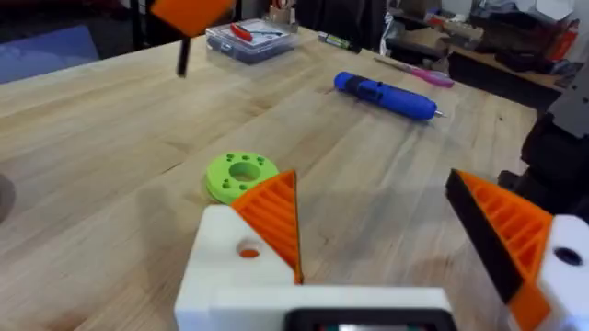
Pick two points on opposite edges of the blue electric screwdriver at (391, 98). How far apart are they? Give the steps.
Physical size ≈ 24.0 cm
Edge pixels: (334, 79), (445, 116)
Size in pixels = √((445 - 334)² + (116 - 79)²) = 117 px
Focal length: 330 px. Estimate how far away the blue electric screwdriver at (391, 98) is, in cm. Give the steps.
Depth = focal length × physical size / size in pixels = 330 × 24.0 / 117 = 67.7 cm
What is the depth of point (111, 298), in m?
0.279
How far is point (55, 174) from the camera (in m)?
0.376
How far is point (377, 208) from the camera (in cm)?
42.9
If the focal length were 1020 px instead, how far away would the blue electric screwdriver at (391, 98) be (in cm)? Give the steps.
Depth = focal length × physical size / size in pixels = 1020 × 24.0 / 117 = 209.2 cm
